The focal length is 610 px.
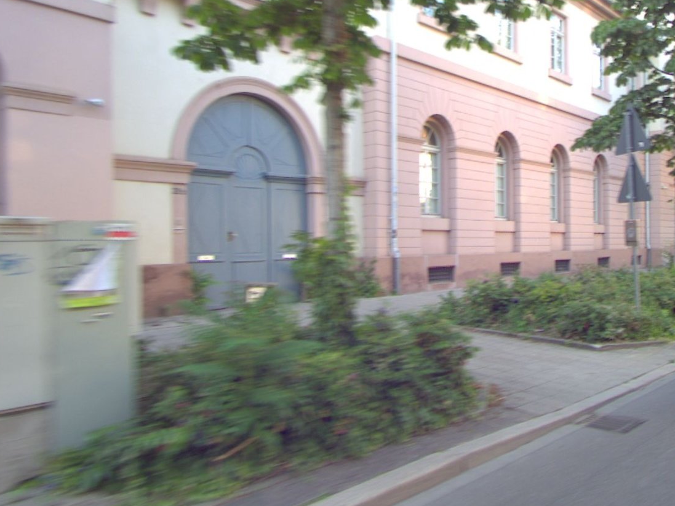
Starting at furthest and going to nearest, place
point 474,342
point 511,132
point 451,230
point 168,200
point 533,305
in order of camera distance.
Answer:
point 511,132 > point 451,230 > point 168,200 > point 533,305 > point 474,342

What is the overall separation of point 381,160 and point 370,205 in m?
0.98

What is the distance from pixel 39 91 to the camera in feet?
29.4

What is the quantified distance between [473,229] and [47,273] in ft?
41.9

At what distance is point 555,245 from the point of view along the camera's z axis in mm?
18919

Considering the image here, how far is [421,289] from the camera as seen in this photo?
557 inches

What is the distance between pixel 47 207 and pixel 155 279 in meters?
2.01

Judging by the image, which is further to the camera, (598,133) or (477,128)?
(477,128)

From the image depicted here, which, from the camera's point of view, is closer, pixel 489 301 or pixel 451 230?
pixel 489 301

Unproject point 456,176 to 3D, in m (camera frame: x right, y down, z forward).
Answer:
(3.04, -1.87, 15.21)

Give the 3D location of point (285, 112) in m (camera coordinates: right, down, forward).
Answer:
(-0.99, -2.69, 12.40)

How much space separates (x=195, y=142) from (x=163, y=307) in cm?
283

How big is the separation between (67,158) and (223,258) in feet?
10.5

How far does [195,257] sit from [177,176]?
1.44 meters

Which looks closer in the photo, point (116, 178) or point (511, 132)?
point (116, 178)

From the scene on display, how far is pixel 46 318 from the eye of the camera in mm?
3958

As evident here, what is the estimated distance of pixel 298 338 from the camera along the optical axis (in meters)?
5.99

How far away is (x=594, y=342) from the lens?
319 inches

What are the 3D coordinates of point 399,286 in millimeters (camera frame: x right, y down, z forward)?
(1383, 719, 13473)

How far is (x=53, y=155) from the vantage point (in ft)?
30.1

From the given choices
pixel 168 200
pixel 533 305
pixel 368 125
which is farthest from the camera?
pixel 368 125

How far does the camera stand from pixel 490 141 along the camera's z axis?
1612cm

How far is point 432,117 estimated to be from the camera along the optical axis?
14.9 metres
